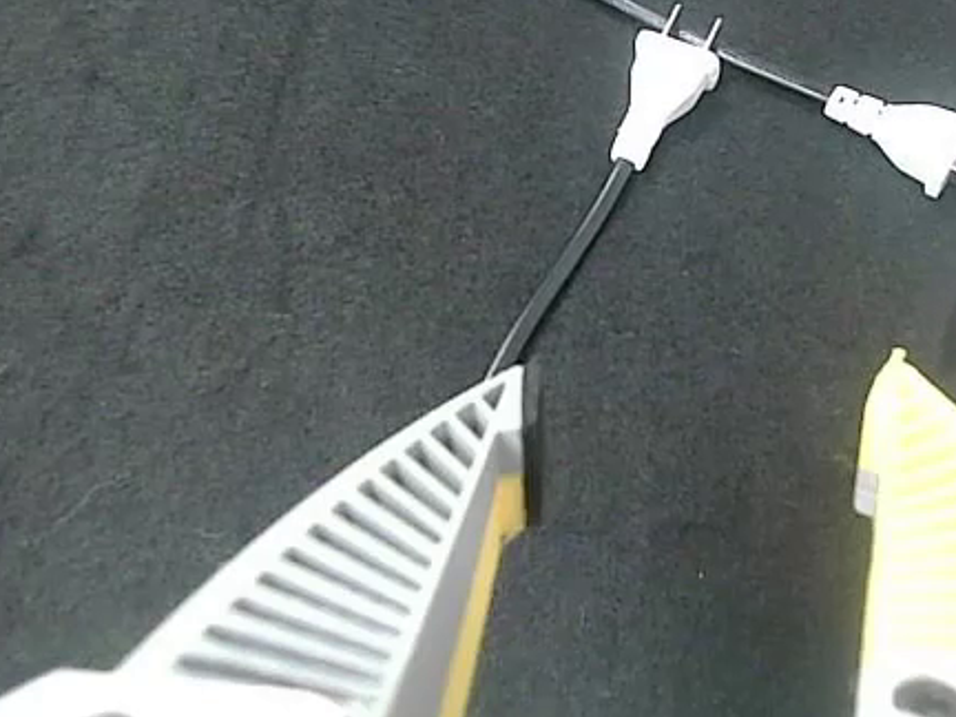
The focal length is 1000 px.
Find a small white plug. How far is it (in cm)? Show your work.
Pixel: (669, 76)
Edge pixels: (631, 81), (700, 97)
Apparent span = √((700 − 631)² + (97 − 81)²) = 71 px
True span ≈ 1.9 cm
Depth = focal length × true span ÷ apparent span = 1000 × 1.9 ÷ 71 = 26.8 cm
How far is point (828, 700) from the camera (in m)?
0.200
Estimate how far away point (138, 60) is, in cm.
28.0
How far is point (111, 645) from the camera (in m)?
0.200
